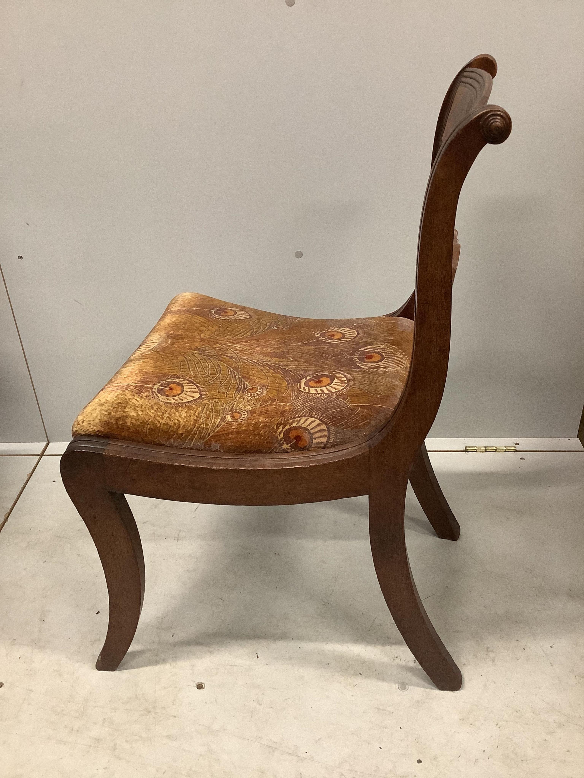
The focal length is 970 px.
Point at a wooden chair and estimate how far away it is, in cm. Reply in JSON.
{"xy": [290, 404], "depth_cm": 126.8}
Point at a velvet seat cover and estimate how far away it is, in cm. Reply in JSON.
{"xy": [252, 381], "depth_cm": 132.2}
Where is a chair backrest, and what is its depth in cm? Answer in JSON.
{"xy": [440, 235], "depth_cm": 109.4}
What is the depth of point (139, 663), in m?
1.470
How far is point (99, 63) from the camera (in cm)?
165.5
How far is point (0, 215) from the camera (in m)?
1.803
